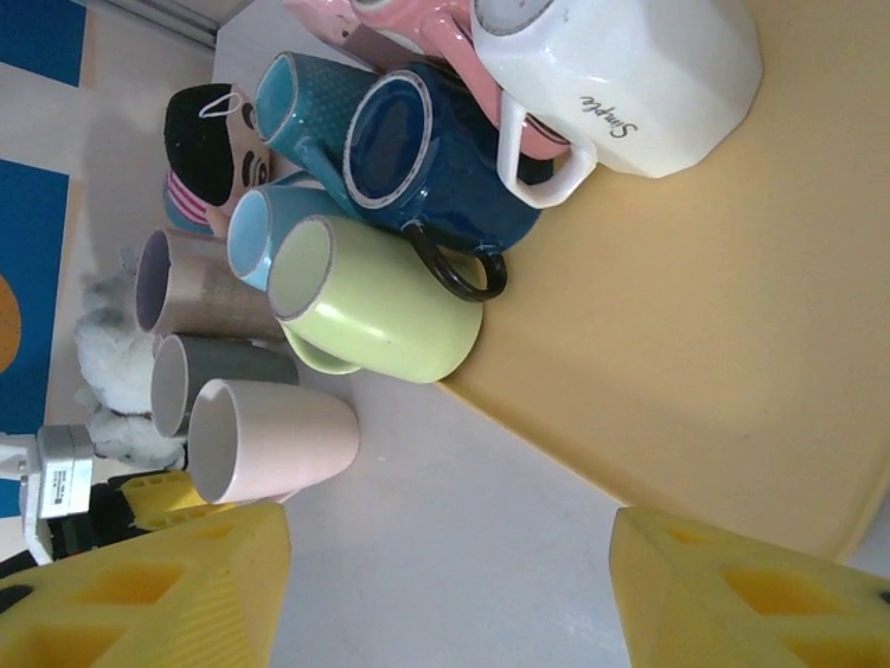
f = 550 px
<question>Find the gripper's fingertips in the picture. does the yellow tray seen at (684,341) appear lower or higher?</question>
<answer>higher</answer>
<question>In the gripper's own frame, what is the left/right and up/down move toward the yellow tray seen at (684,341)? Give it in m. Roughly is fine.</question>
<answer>0.11m to the right / 0.04m down</answer>
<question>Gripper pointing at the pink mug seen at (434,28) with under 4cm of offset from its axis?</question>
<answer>nope</answer>
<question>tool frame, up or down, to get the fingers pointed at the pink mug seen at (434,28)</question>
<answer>up</answer>
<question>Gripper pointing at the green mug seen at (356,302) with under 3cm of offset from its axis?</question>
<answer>nope</answer>
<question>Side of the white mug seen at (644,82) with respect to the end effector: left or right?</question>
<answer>right</answer>
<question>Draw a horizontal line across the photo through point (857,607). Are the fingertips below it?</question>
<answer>nope</answer>
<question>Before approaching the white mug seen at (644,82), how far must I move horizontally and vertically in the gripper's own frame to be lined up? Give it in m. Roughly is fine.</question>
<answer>0.07m to the right / 0.07m up</answer>
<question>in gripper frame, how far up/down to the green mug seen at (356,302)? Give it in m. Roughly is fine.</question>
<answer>0.04m down</answer>
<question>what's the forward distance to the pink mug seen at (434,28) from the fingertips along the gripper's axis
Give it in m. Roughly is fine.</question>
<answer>approximately 0.20m</answer>
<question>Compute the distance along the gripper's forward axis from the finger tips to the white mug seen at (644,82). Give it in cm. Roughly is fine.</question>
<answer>approximately 14cm</answer>
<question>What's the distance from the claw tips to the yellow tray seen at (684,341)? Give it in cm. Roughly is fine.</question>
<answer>approximately 19cm</answer>
